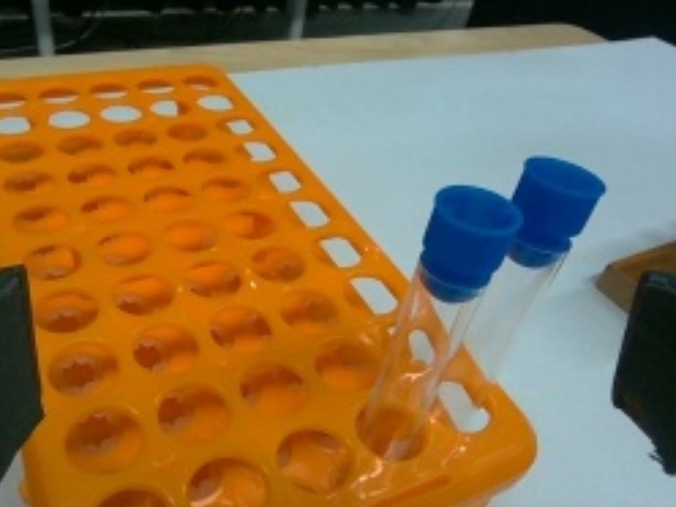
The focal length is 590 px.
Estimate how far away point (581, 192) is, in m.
0.116
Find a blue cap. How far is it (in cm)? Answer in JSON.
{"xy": [475, 219], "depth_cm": 11.3}
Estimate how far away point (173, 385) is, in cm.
15.6
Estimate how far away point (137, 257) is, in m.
0.195
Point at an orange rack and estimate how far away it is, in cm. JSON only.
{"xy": [216, 284], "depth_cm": 19.0}
